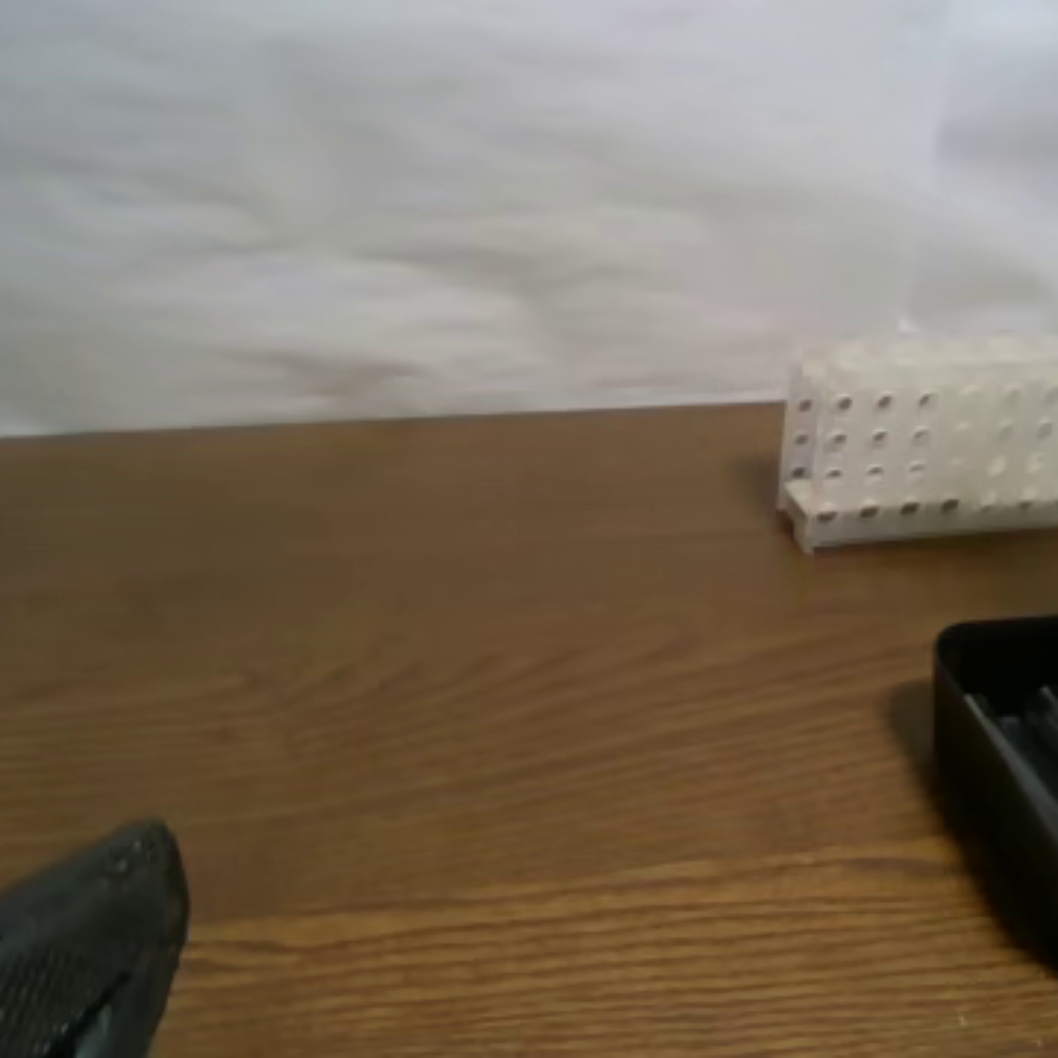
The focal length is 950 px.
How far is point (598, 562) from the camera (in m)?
0.469
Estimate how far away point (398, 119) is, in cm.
52.2
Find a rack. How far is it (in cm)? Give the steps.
Position in the image: (971, 442)
Opposite edges: (958, 338), (974, 534)
Apparent span = sqrt((974 - 958)**2 + (534 - 338)**2) = 197 px
True span ~ 10.3 cm
Distance from the camera = focal length * true span / apparent span = 950 * 10.3 / 197 = 49.7 cm
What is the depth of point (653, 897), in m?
0.299
